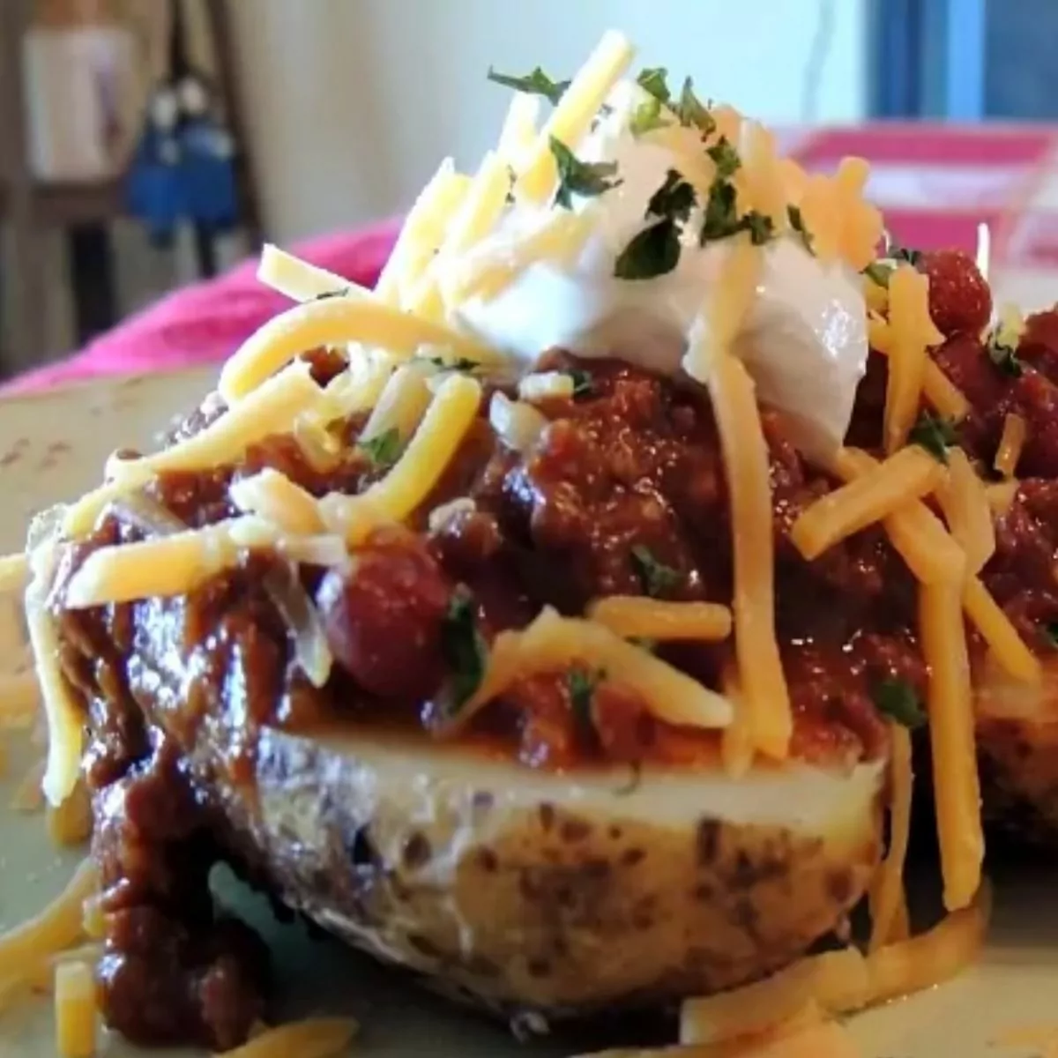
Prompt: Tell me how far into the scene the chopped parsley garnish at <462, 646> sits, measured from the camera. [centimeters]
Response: around 30.3 cm

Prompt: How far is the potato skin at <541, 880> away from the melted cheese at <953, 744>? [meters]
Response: around 0.049 m

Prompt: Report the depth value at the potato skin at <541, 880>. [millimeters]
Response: around 299 mm

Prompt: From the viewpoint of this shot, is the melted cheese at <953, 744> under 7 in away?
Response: no

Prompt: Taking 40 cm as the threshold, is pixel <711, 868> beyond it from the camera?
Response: no

